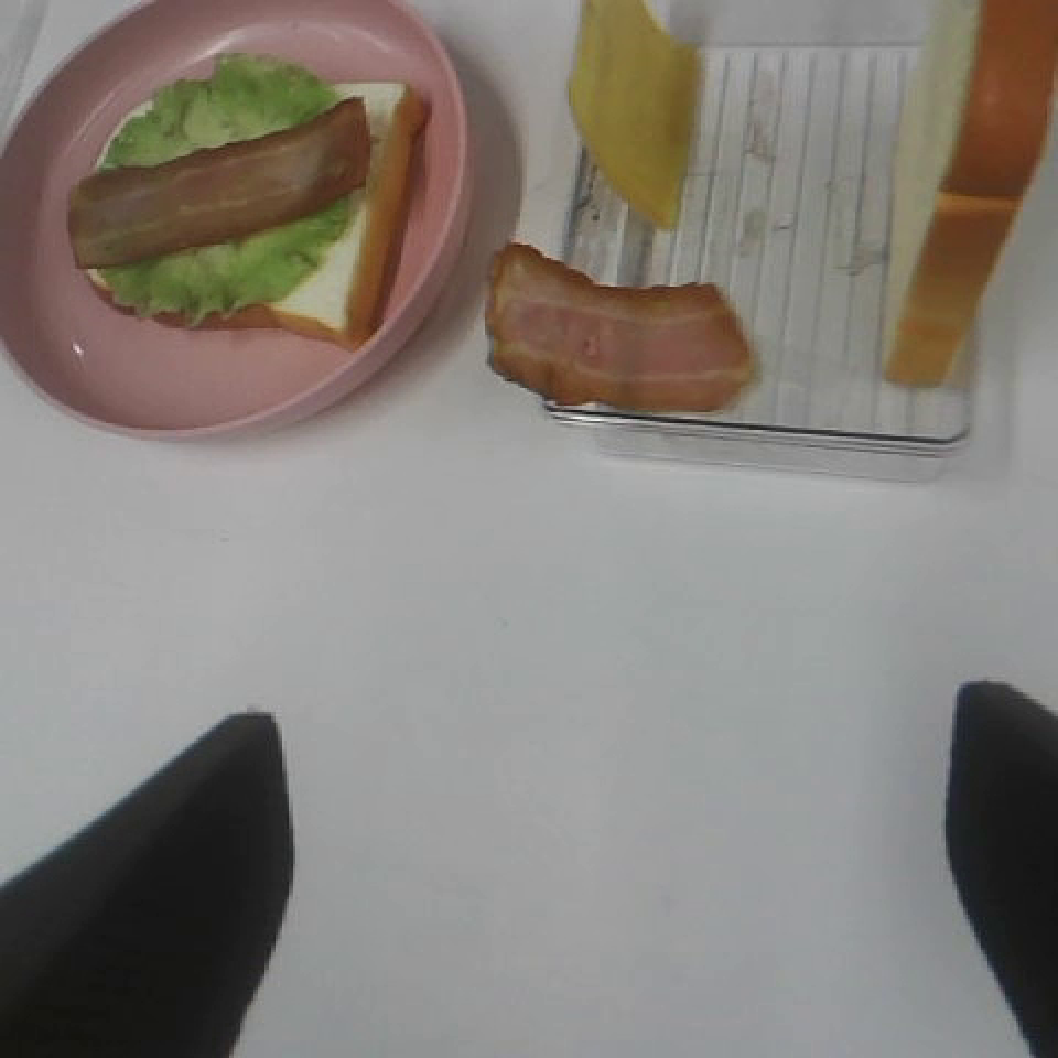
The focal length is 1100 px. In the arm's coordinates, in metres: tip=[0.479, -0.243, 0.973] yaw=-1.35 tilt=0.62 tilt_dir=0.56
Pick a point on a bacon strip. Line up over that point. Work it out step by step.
Bacon strip: at (210, 197)
Going straight down, the gripper lands at: (759, 746)
Error right in the image ≈ -0.200 m
Error up in the image ≈ 0.204 m
Image right, in the arm's axes = (cos(yaw), sin(yaw)) = (cos(-1.35), sin(-1.35)) = (0.219, -0.976)
Image up, in the arm's axes = (-sin(yaw), cos(yaw)) = (0.976, 0.219)
Move = error right * image right + error up * image up = -0.200 * (0.219, -0.976) + 0.204 * (0.976, 0.219) = (0.155, 0.240) m
Goal = tip + move = (0.479, -0.243) + (0.155, 0.240) = (0.634, -0.003) m
Length of the move = sqrt(0.155^2 + 0.240^2) = 0.286 m
Lined up already (within 0.02 m)? 0.286 >= 0.02, so no
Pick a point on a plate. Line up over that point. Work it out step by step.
Plate: at (137, 375)
Going straight down, the gripper lands at: (759, 746)
Error right in the image ≈ -0.237 m
Error up in the image ≈ 0.141 m
Image right, in the arm's axes = (cos(yaw), sin(yaw)) = (cos(-1.35), sin(-1.35)) = (0.219, -0.976)
Image up, in the arm's axes = (-sin(yaw), cos(yaw)) = (0.976, 0.219)
Move = error right * image right + error up * image up = -0.237 * (0.219, -0.976) + 0.141 * (0.976, 0.219) = (0.086, 0.262) m
Goal = tip + move = (0.479, -0.243) + (0.086, 0.262) = (0.565, 0.019) m
Length of the move = sqrt(0.086^2 + 0.262^2) = 0.276 m
Lined up already (within 0.02 m)? 0.276 >= 0.02, so no
